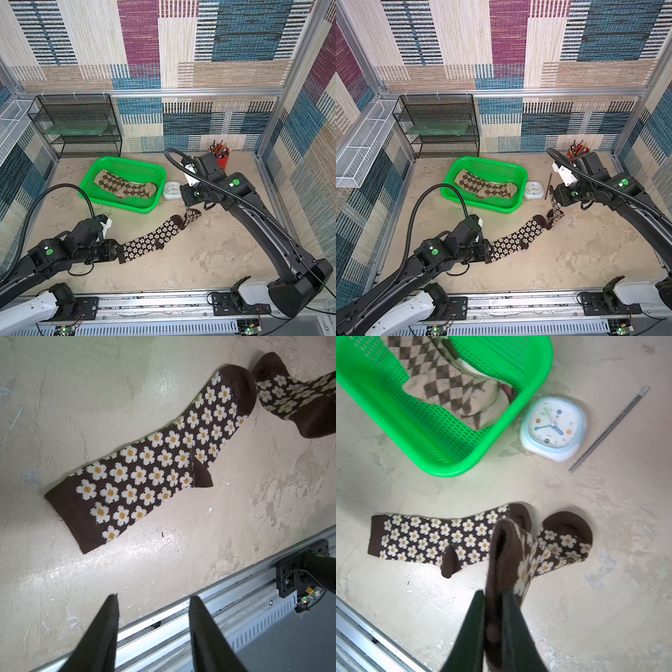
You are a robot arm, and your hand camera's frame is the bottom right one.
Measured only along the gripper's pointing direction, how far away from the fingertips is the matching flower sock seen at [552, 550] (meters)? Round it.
0.19 meters or so.
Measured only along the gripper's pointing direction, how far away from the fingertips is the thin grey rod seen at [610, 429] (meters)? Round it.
0.30 meters or so.
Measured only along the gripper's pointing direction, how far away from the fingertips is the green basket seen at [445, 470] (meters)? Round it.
0.21 meters or so.
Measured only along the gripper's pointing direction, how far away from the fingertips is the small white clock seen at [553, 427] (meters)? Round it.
0.29 meters or so.
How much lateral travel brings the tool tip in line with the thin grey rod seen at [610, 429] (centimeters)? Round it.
Around 20 centimeters right.
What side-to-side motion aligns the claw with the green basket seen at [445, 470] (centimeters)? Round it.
Maybe 7 centimeters left.
